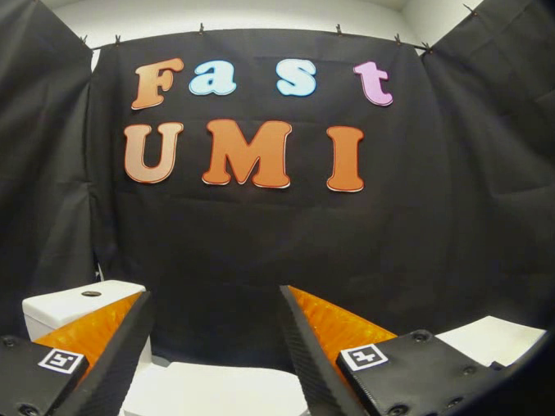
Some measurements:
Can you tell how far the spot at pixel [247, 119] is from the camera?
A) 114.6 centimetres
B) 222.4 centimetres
A
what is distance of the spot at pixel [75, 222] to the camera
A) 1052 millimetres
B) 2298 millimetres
A
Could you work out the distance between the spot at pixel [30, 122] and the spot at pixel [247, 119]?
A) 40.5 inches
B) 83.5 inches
A
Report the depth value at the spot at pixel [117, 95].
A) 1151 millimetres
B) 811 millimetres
A
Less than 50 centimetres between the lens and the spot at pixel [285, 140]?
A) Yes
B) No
B
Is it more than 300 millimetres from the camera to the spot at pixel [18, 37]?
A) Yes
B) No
A
